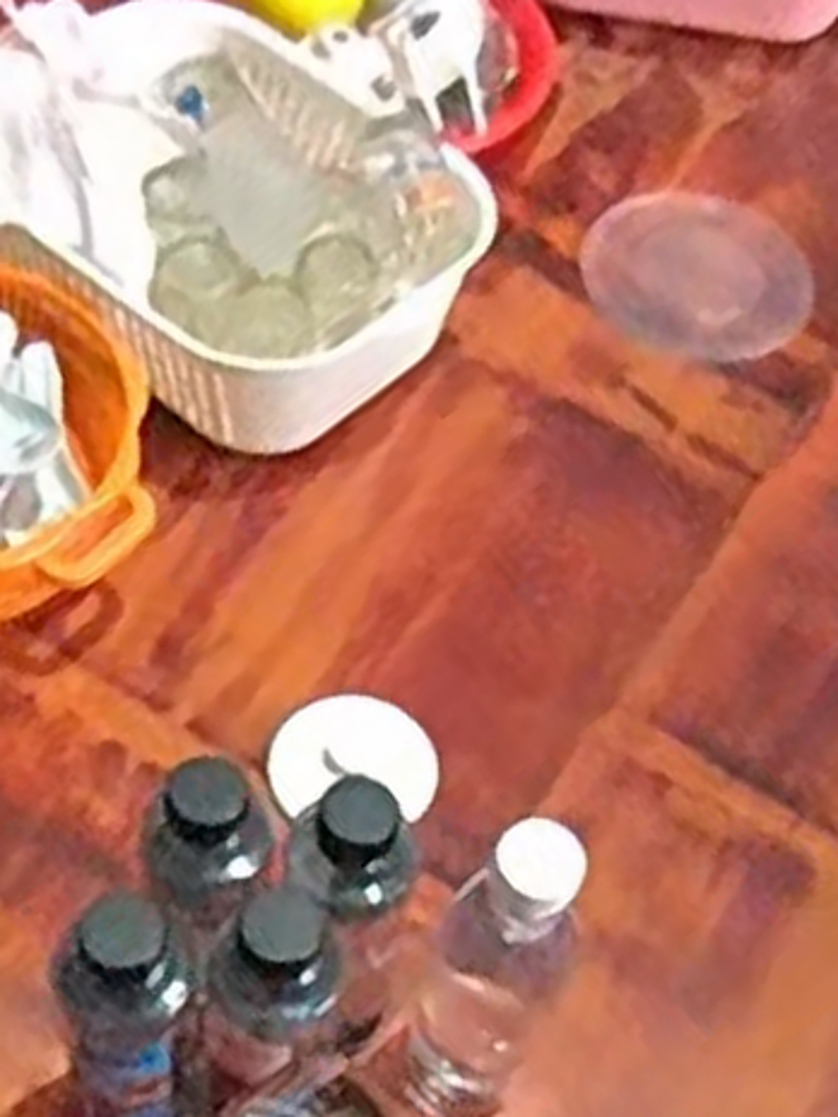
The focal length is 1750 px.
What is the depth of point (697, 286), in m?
1.119
